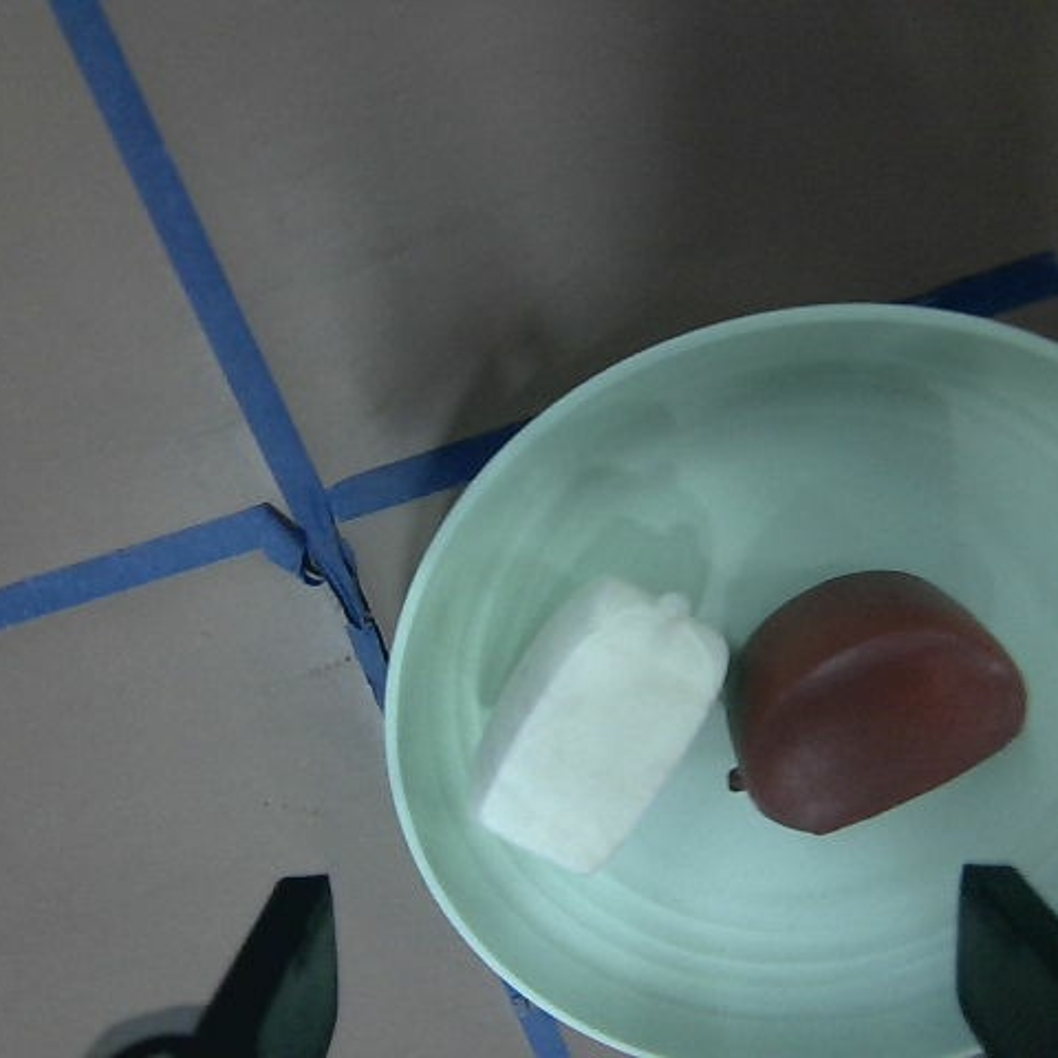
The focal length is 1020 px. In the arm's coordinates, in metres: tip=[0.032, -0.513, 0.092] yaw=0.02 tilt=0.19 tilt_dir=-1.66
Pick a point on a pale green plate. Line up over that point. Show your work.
Pale green plate: at (761, 457)
Spot straight below the gripper: (626, 743)
Error right in the picture ≈ 0.032 m
Error up in the picture ≈ 0.049 m
Picture right, in the arm's axes = (cos(yaw), sin(yaw)) = (cos(0.02), sin(0.02)) = (1.000, 0.020)
Picture up, in the arm's axes = (-sin(yaw), cos(yaw)) = (-0.020, 1.000)
Move = error right × picture right + error up × picture up = 0.032 × (1.000, 0.020) + 0.049 × (-0.020, 1.000) = (0.031, 0.050) m
New position = tip + move = (0.032, -0.513) + (0.031, 0.050) = (0.063, -0.463) m
Length of the move = √(0.031² + 0.050²) = 0.059 m
Lined up before the move (within 0.02 m)? 0.059 ≥ 0.02, so no
